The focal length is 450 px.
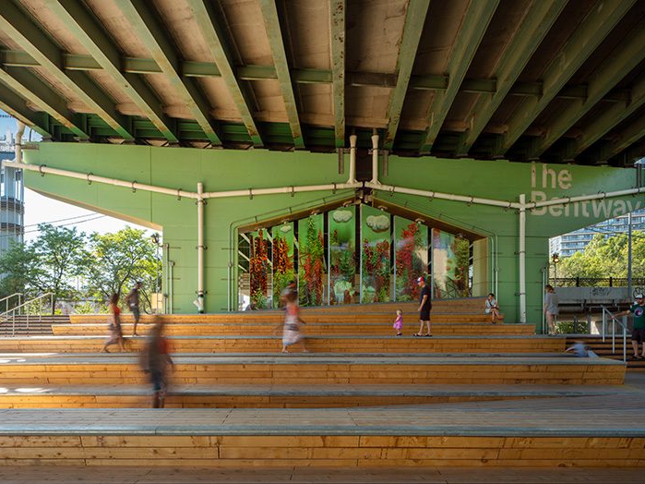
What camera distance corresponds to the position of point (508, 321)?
609 inches

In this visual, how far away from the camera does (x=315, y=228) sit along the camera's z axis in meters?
17.3

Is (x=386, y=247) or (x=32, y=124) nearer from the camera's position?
(x=32, y=124)

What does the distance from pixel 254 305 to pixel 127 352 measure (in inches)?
278

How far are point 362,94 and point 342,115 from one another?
2.51 feet

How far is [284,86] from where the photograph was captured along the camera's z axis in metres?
10.9

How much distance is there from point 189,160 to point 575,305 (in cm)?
1814

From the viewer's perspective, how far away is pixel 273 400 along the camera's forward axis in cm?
704

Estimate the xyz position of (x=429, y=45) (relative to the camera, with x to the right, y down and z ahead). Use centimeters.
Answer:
(228, -419, 975)

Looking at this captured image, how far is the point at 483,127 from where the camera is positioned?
13119mm

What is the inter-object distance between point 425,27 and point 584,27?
295 cm

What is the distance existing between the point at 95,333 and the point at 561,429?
1128cm

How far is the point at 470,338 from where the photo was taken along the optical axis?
1010 cm

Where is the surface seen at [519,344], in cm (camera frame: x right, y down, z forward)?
(441, 230, 1024)

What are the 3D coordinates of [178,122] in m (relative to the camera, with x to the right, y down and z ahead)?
(-4.66, -3.87, 14.66)

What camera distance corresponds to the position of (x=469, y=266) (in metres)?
17.4

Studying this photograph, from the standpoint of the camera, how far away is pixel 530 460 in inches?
180

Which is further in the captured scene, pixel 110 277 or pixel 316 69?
pixel 110 277

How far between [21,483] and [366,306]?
12036mm

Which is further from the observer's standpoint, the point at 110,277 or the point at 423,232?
the point at 110,277

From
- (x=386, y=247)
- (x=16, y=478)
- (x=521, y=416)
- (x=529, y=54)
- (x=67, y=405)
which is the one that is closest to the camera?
(x=16, y=478)

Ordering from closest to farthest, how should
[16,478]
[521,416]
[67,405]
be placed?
1. [16,478]
2. [521,416]
3. [67,405]

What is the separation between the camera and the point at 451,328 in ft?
39.8
